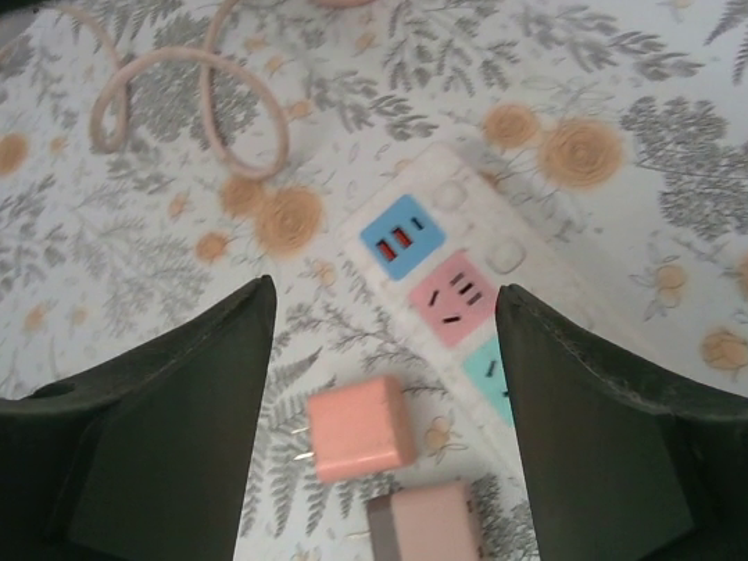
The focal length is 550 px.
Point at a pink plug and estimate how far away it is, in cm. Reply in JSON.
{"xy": [358, 422], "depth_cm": 25.1}
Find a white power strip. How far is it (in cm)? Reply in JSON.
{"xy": [436, 242], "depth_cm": 26.7}
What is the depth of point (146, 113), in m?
0.411
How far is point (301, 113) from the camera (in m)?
0.361
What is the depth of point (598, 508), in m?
0.077
